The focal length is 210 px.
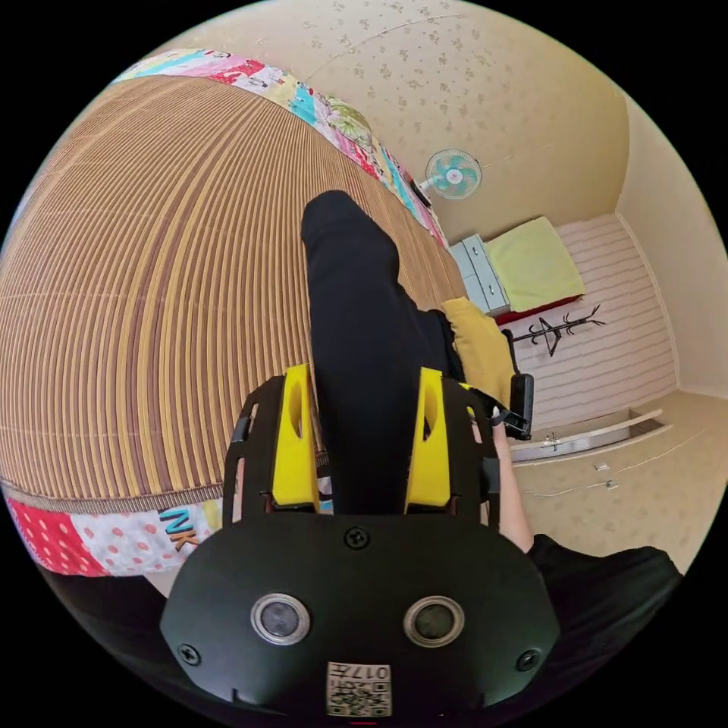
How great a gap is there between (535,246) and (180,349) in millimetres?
2865

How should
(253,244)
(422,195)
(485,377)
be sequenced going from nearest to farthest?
(253,244), (485,377), (422,195)

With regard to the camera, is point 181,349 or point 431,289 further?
point 431,289

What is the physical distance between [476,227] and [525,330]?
1.310m

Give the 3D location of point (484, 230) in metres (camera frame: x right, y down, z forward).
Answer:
(1.366, -1.623, 1.932)

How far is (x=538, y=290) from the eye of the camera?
67.86 inches

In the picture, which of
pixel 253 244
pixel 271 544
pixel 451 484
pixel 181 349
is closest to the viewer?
pixel 271 544

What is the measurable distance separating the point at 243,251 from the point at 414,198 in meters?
1.329

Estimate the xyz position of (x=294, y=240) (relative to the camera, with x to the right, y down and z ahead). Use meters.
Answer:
(-0.104, -0.188, 0.263)

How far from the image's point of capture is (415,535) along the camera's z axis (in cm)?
4.5

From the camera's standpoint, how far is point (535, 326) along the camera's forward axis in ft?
6.569

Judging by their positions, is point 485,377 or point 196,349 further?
point 485,377

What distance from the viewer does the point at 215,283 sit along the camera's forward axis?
0.168 metres

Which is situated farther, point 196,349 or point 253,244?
point 253,244

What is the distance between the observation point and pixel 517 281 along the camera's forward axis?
6.087ft

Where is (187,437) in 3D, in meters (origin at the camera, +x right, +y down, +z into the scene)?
(-0.139, 0.051, 0.125)

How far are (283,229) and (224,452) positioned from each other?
0.287 meters

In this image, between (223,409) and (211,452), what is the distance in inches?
1.45

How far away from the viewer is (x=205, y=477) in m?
0.127

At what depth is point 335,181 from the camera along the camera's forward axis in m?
0.401

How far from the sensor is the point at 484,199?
4.798 feet

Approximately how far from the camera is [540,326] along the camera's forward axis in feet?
6.448

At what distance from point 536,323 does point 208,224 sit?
9.376 ft
